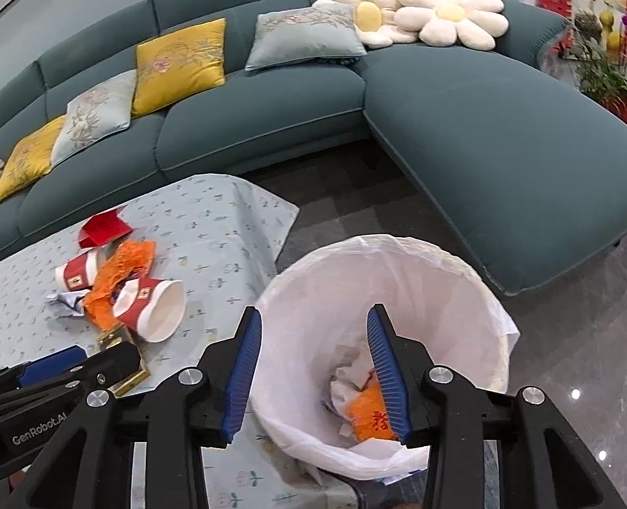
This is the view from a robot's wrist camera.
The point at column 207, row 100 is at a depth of 94.5 centimeters.
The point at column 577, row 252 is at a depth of 42.8 centimeters.
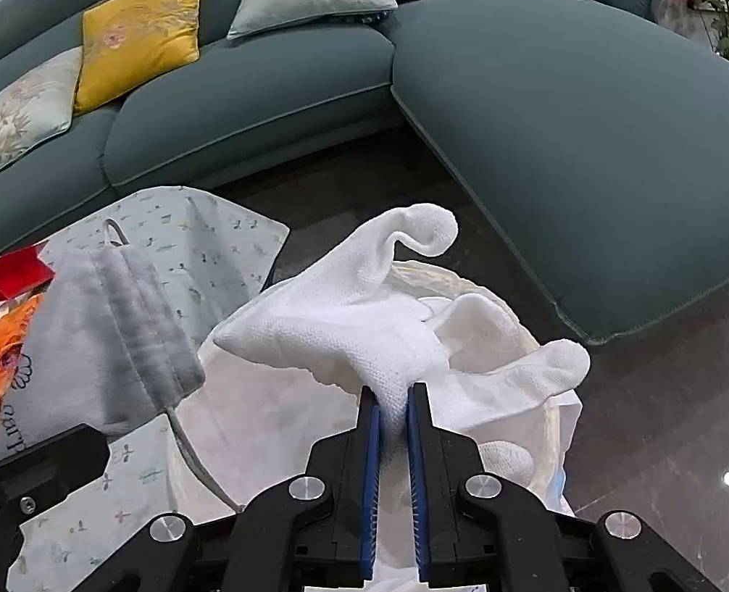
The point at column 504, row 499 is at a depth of 7.4 centimeters.
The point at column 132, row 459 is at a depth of 29.5 centimeters.
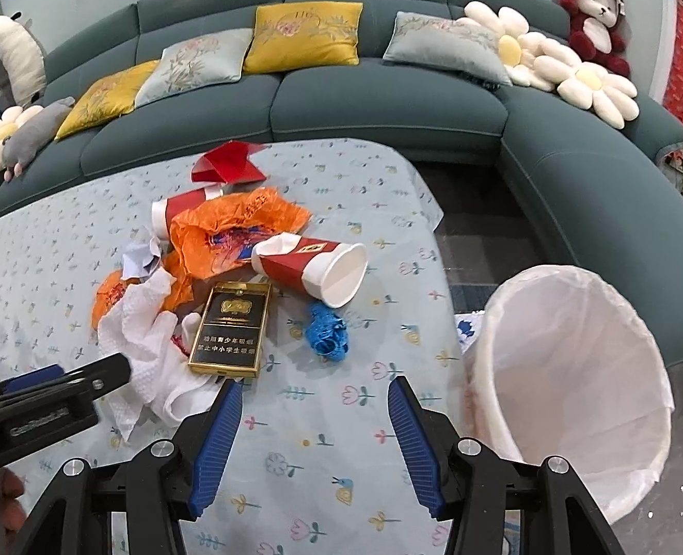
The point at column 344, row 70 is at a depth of 85.9 centimeters.
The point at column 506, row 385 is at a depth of 40.1 centimeters.
